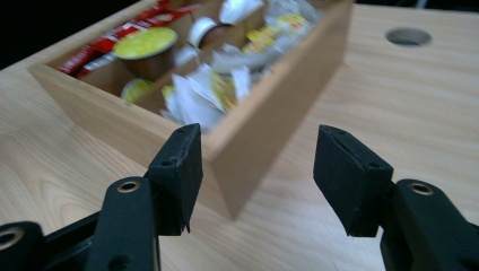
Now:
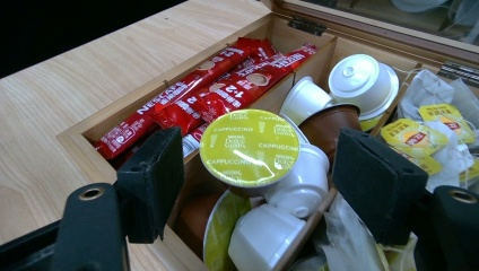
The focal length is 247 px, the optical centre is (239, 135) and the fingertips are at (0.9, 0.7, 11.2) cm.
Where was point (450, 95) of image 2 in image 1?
[297, 7]
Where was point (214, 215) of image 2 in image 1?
[129, 87]
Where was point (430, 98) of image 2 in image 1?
[285, 12]
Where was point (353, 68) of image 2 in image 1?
[230, 2]
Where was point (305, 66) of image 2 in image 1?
[201, 9]
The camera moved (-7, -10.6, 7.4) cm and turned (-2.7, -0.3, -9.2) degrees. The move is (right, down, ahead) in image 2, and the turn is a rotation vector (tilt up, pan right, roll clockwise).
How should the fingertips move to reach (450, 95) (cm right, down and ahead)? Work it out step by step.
In image 1: (297, 7)
Lens distortion: small
Without the rotation = (297, 7) rotated by (2.7, 0.3, 9.2) degrees = (321, 3)
Parallax in x = 321 - 450 = -129 px
Pixels from centre = 321 - 239 = 82 px
Depth = (focal length * move right - pixels from centre * move ahead) / parallax = (247 * (-7) - 82 * 7.4) / (-129) = (-1729 - 606.8) / (-129) = -2335.8 / (-129) = 18.1 cm
Right of the camera ≈ 15.7 cm
Down from the camera ≈ -3.0 cm
Offset = (right, down, depth) - fingertips = (15.7, -3.0, 18.1) - (0.9, 0.7, 11.2) = (14.8, -3.7, 6.9) cm
Between the fingers? no
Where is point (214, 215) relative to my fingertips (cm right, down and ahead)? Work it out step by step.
In image 1: (129, 87)
Lens distortion: small
Without the rotation = (129, 87) rotated by (2.7, 0.3, 9.2) degrees = (139, 58)
Parallax in y = 58 - 215 = -157 px
Pixels from centre = 58 - 135 = -77 px
Depth = (focal length * move down - pixels from centre * move ahead) / parallax = (247 * (-10.6) - (-77) * 7.4) / (-157) = (-2618.2 - (-569.8)) / (-157) = -2048.4 / (-157) = 13.0 cm
Right of the camera = (x - centre x) * depth / focal length = (214 - 239) * 13.0 / 247 = -1.3 cm
Down from the camera = (y - centre y) * depth / focal length = (215 - 135) * 13.0 / 247 = 4.2 cm
Offset = (right, down, depth) - fingertips = (-1.3, 4.2, 13.0) - (0.9, 0.7, 11.2) = (-2.2, 3.5, 1.8) cm
Between the fingers? no
